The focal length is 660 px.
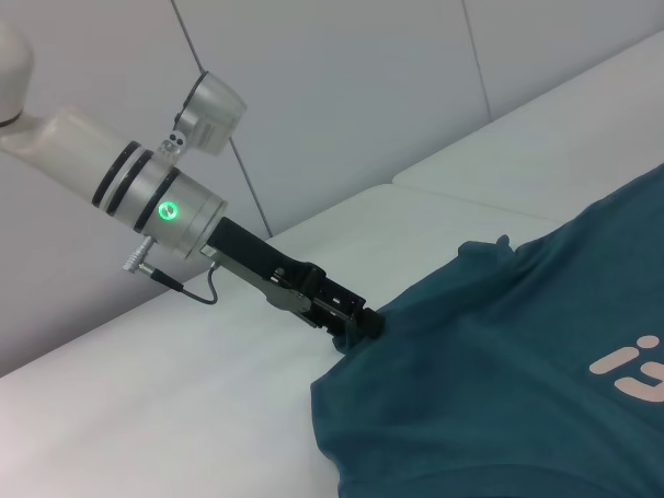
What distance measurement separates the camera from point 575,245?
58.1 centimetres

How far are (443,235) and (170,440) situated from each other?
0.34 m

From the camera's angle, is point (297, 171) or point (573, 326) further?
point (297, 171)

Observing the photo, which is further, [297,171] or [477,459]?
[297,171]

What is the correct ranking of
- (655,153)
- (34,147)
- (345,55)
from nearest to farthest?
(34,147), (655,153), (345,55)

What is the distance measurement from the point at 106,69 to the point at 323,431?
0.51 m

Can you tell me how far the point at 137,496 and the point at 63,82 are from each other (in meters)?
0.47

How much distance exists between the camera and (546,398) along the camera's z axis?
1.387ft

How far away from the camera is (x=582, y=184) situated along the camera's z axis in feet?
2.28

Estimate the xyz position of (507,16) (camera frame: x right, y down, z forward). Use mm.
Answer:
(253, -334, 962)

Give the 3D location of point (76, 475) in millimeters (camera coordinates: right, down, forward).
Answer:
(-203, 181, 535)

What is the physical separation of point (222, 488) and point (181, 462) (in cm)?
5.9

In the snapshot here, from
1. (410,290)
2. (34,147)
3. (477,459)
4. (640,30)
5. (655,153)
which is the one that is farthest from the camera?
(640,30)

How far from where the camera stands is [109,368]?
68.8 centimetres

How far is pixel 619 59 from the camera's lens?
103.7 centimetres

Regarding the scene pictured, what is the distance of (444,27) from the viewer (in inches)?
36.36

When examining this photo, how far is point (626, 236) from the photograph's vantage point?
56.8 cm

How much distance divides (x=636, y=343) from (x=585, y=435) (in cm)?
9.6

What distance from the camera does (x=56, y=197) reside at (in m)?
0.77

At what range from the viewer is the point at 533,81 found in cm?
101.5

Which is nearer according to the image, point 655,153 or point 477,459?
point 477,459

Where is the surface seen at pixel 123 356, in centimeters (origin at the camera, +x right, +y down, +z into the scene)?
(-21.8, 11.2, 70.1)

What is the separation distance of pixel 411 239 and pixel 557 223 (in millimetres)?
155
